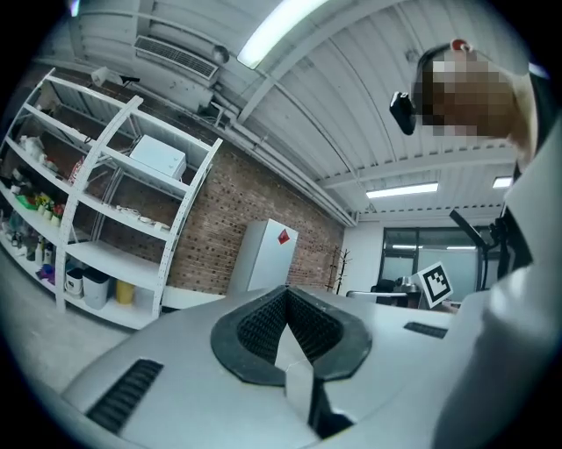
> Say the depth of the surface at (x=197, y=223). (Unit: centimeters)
150.8 centimeters
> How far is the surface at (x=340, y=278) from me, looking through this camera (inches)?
124.7 inches
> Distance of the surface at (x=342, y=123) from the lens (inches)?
55.1 inches
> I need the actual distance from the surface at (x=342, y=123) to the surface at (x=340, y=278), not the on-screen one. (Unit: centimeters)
336.5 centimeters
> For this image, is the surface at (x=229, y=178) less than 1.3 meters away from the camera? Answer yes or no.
No
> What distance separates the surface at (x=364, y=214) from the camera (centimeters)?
352.6 centimeters
